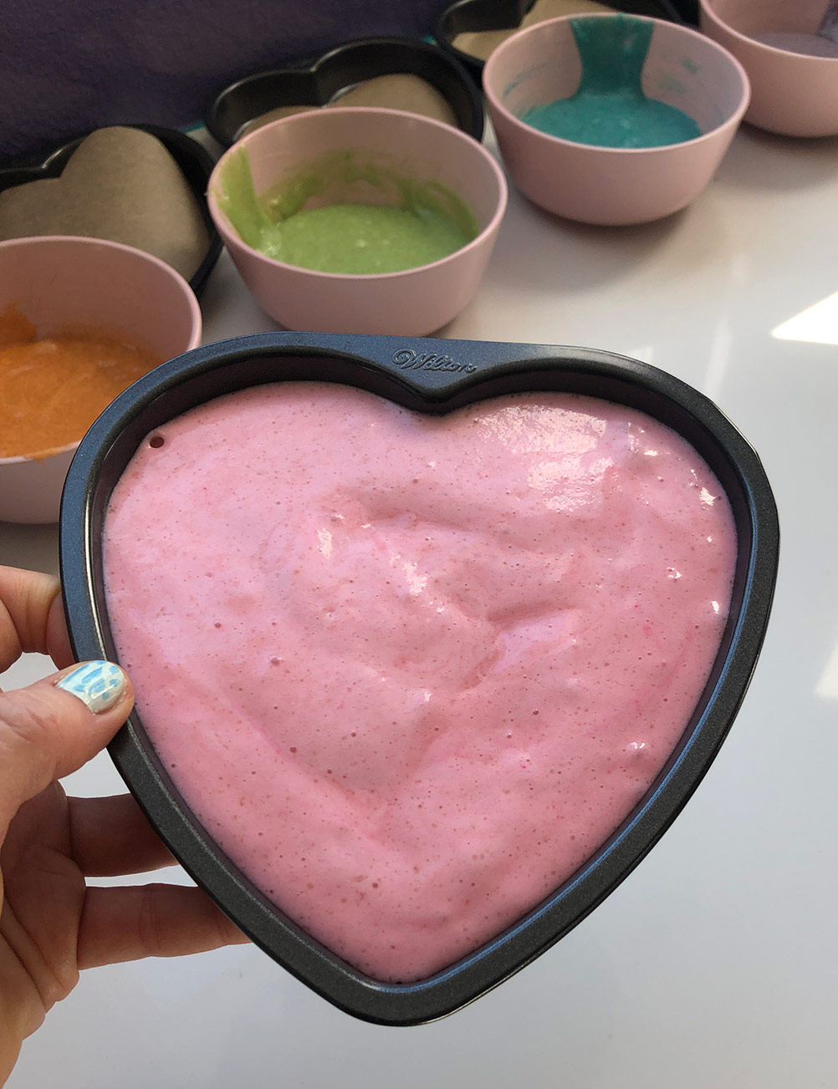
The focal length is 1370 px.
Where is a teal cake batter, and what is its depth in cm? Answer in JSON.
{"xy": [612, 92], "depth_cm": 60.5}
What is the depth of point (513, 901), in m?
0.327
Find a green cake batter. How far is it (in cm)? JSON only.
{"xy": [345, 222], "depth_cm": 54.7}
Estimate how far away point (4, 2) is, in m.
0.505
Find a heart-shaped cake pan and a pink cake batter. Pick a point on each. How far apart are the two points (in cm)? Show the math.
Heart-shaped cake pan: pixel (420, 394), depth ≈ 37.9 cm
Pink cake batter: pixel (414, 645), depth ≈ 35.4 cm
Difference across the image ≈ 6.8 cm
Depth difference = 37.9 − 35.4 = 2.5 cm
Total distance = √(difference across the image² + depth difference²) = √(6.8² + 2.5²) = 7.2 cm
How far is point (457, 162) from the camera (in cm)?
52.7
